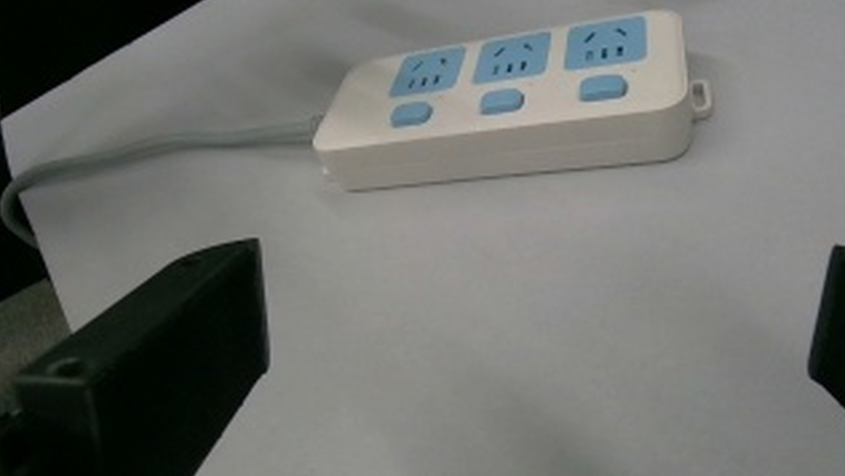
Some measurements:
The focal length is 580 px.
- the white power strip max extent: 6.3 inches.
